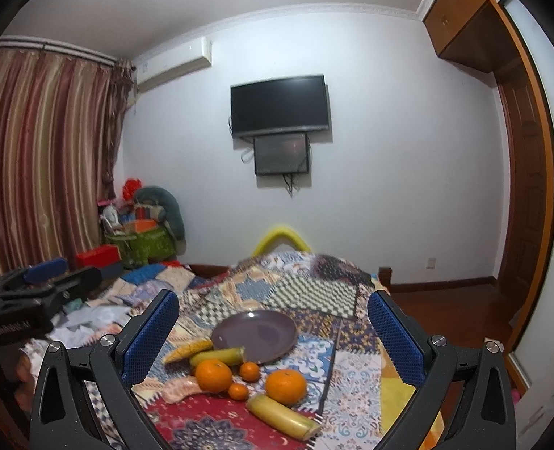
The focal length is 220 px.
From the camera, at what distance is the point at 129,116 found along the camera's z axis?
1820mm

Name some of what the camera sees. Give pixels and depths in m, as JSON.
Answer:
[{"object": "empty purple plate", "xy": [254, 336], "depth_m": 0.464}, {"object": "wooden floor", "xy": [442, 309], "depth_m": 1.268}]

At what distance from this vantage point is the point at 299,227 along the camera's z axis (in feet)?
5.570

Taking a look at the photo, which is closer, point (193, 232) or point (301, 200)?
point (301, 200)

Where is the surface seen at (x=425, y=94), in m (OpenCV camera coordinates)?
(1.168, -1.034, 1.252)

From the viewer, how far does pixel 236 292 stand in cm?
68.7

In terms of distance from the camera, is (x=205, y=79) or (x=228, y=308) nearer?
(x=228, y=308)

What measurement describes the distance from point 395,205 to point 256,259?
115.5 cm

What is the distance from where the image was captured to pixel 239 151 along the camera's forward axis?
1.673m

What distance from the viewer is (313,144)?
1548mm

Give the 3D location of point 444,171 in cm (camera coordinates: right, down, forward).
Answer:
(130.5, -42.3, 135.5)

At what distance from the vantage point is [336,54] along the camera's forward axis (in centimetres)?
134.4

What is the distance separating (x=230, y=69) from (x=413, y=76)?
59.50 inches

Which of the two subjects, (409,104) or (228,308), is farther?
(409,104)

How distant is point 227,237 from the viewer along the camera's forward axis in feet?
6.013

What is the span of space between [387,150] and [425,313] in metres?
1.222

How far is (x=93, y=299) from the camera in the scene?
0.836 metres

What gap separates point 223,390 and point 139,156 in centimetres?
225.6
